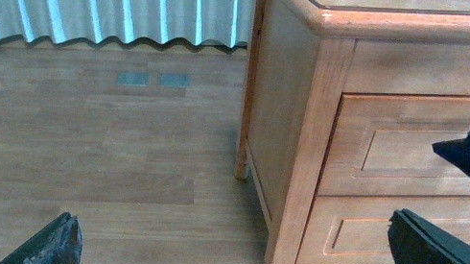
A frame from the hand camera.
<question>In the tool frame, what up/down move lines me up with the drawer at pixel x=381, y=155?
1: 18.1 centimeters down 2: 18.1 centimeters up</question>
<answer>1</answer>
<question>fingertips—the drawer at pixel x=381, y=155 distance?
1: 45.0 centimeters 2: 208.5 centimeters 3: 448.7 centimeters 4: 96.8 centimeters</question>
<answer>1</answer>
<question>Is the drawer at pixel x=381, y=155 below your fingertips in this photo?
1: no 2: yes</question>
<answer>1</answer>
